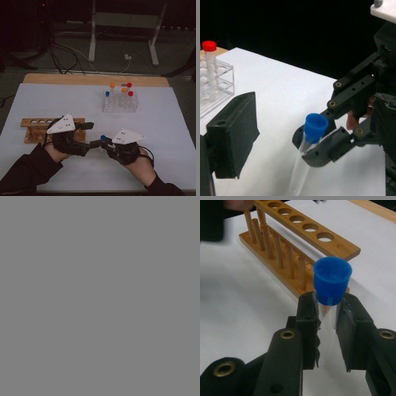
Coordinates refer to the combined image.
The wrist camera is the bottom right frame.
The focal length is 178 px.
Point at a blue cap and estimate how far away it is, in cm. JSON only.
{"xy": [332, 281], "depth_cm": 6.2}
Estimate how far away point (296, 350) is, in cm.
6.1
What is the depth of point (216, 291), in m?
0.279
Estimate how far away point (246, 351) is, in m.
0.218
